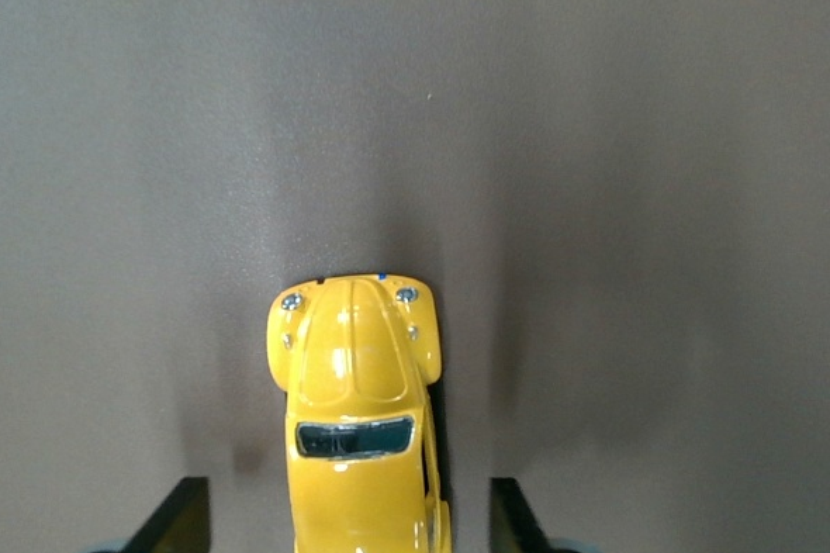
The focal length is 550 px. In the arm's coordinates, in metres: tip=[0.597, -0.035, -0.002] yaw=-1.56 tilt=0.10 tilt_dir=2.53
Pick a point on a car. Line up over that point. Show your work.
Car: pixel (358, 442)
Spot straight below the gripper: (349, 493)
Error right in the picture ~ 0.005 m
Error up in the picture ~ 0.027 m
Picture right, in the arm's axes = (cos(yaw), sin(yaw)) = (cos(-1.56), sin(-1.56)) = (0.011, -1.000)
Picture up, in the arm's axes = (-sin(yaw), cos(yaw)) = (1.000, 0.011)
Move = error right * picture right + error up * picture up = 0.005 * (0.011, -1.000) + 0.027 * (1.000, 0.011) = (0.027, -0.005) m
Target = tip + move = (0.597, -0.035) + (0.027, -0.005) = (0.624, -0.040) m
Length of the move = sqrt(0.027**2 + (-0.005)**2) = 0.027 m
Lined up before the move (within 0.02 m)? 0.027 >= 0.02, so no
